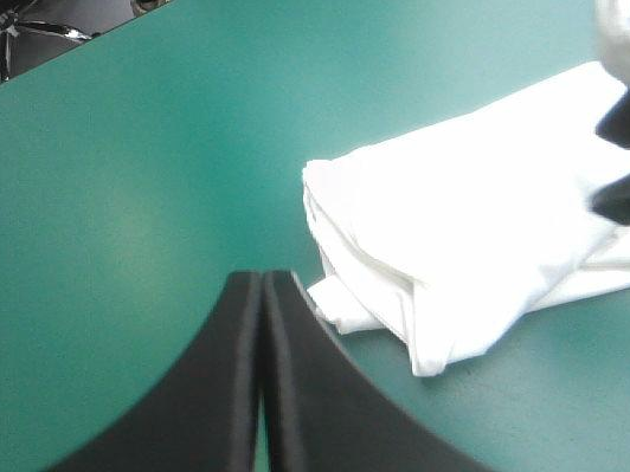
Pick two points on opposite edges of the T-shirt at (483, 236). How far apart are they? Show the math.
Actual span ≈ 16.7 cm
Endpoints: (442, 121), (514, 323)
Span in the image = √((514 - 442)² + (323 - 121)²) = 214 px
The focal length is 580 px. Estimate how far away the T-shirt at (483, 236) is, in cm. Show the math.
Distance from the camera = focal length · actual span / span in the image = 580 · 16.7 / 214 = 45.3 cm
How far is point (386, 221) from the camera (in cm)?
46.8
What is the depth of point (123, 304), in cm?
50.8
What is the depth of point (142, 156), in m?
0.574
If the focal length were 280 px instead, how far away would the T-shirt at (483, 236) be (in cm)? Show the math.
Distance from the camera = focal length · actual span / span in the image = 280 · 16.7 / 214 = 21.9 cm
